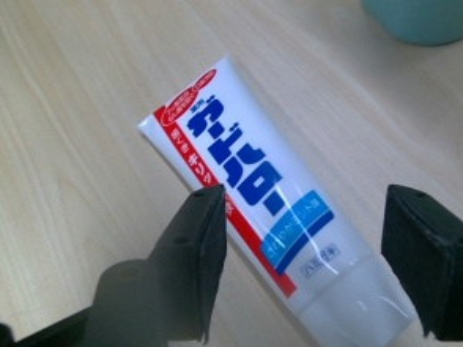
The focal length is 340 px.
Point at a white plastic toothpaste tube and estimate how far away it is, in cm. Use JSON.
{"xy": [213, 134], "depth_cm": 15.6}
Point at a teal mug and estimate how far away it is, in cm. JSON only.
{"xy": [429, 22], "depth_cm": 16.5}
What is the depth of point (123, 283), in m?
0.07
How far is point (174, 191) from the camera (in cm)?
17.7
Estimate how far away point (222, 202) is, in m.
0.10
